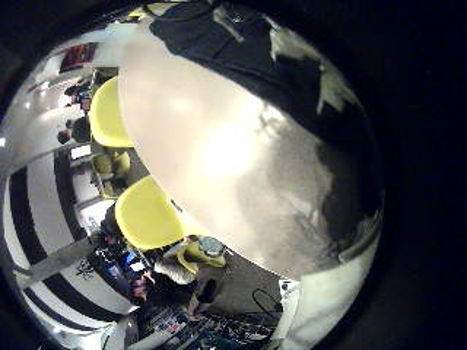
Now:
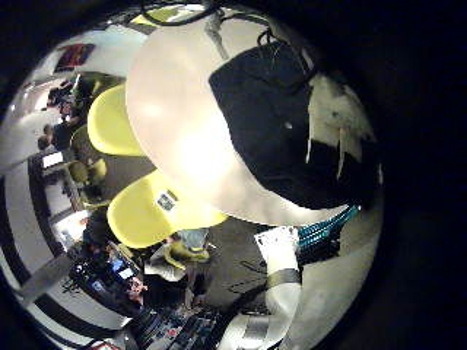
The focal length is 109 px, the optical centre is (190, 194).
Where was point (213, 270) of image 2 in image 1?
[227, 277]
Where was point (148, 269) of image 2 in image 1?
[157, 266]
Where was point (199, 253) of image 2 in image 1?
[214, 257]
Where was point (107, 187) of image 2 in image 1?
[131, 180]
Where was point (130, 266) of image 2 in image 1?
[142, 260]
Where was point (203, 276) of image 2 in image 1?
[215, 282]
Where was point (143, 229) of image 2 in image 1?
[152, 229]
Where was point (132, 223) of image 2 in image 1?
[140, 222]
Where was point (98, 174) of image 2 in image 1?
[122, 167]
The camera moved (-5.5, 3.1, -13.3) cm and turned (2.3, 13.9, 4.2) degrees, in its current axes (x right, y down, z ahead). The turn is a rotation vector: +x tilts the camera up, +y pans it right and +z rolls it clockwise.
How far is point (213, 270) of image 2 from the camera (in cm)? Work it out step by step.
Match in image 1: (227, 277)
Lens distortion: too large to triangulate
Depth ≈ 159.4 cm
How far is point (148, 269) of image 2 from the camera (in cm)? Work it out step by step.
Match in image 1: (157, 266)
Lens distortion: too large to triangulate
Depth ≈ 96.7 cm
